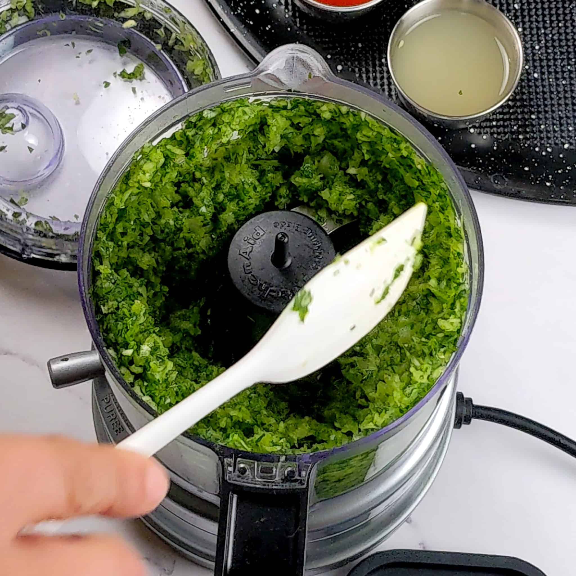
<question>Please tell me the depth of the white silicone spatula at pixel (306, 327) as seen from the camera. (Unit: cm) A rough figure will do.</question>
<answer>about 36 cm</answer>
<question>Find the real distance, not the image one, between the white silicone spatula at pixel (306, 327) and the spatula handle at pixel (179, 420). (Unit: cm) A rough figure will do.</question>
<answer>about 5 cm</answer>
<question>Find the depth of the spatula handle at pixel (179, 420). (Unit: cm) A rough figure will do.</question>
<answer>about 34 cm</answer>
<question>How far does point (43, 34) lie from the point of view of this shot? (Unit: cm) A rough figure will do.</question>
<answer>about 53 cm</answer>
